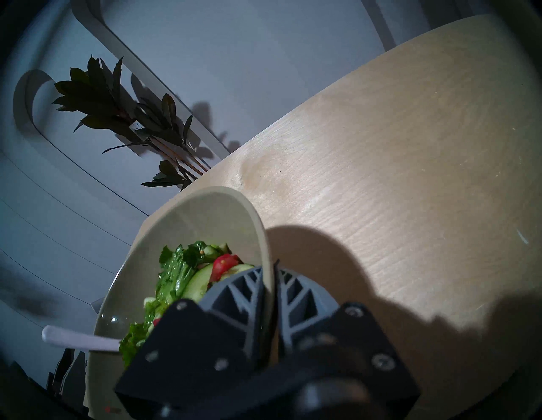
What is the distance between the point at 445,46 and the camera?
25.1cm

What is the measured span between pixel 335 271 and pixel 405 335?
74mm

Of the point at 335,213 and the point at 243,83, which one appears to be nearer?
the point at 335,213

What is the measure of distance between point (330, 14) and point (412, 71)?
135.5cm

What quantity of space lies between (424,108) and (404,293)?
22.0cm

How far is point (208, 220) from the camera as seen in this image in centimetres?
20.1

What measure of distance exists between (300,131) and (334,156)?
125 mm

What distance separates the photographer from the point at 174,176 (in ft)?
4.830

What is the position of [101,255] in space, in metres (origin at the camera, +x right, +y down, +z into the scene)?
(-2.624, 0.743, 2.922)

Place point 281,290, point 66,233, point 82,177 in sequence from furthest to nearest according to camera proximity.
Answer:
point 66,233, point 82,177, point 281,290

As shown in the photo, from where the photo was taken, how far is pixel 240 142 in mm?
1825

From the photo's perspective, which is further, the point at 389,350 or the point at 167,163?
the point at 167,163

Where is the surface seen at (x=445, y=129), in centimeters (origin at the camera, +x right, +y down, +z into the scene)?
(18.7, -8.3, 18.3)

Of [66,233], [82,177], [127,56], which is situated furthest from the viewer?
[66,233]

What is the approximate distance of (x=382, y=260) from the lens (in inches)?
6.26

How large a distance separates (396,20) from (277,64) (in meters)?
0.947

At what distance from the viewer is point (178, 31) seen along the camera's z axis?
1.195 metres

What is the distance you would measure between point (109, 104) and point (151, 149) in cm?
60.0

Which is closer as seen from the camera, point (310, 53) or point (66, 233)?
point (310, 53)

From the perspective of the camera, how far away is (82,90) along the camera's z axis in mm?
939

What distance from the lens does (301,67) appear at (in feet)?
4.539

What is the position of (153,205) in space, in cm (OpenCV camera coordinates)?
(-133.4, -3.9, 232.3)

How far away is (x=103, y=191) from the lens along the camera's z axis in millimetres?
2140
